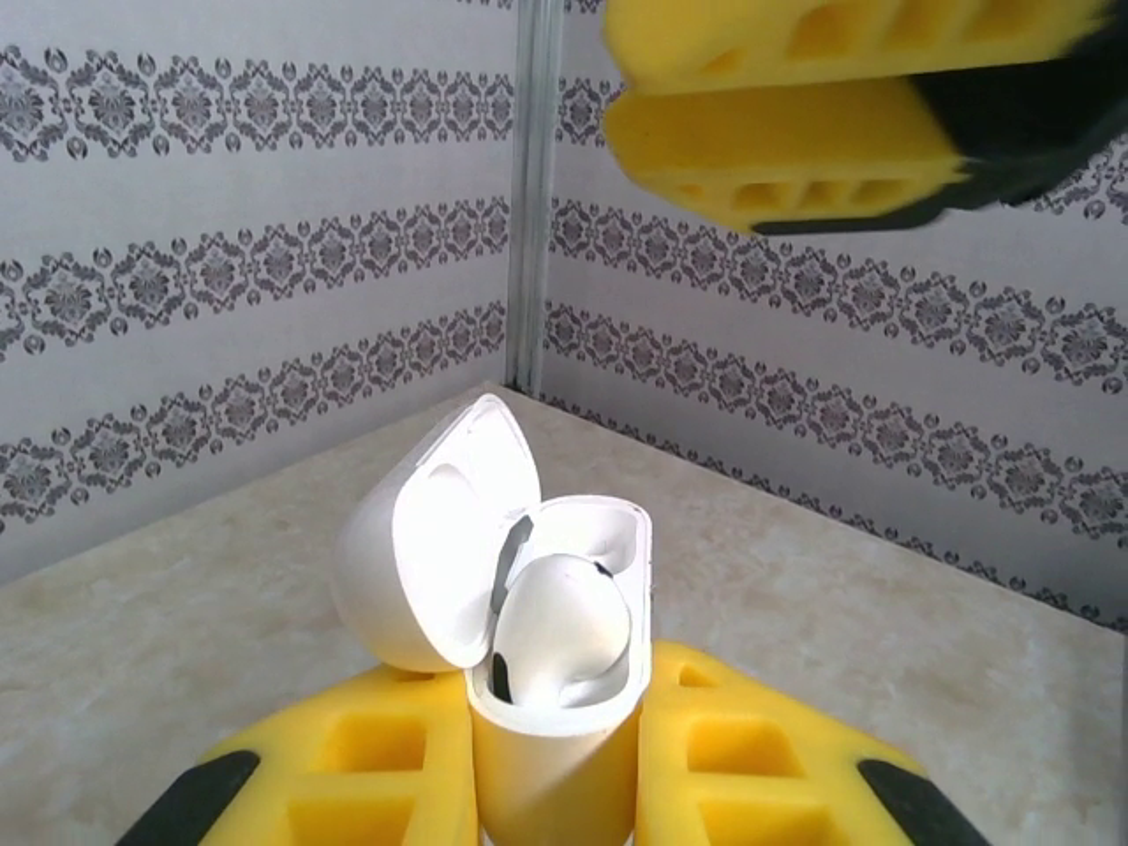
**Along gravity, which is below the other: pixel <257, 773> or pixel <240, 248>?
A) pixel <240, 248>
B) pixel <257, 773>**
A

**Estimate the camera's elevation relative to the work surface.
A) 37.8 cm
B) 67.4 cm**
A

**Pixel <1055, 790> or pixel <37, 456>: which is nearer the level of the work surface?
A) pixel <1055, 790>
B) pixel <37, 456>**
A

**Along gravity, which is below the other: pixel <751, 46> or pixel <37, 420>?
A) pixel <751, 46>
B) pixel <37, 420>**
B

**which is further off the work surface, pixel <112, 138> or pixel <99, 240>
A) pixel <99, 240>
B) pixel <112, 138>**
B

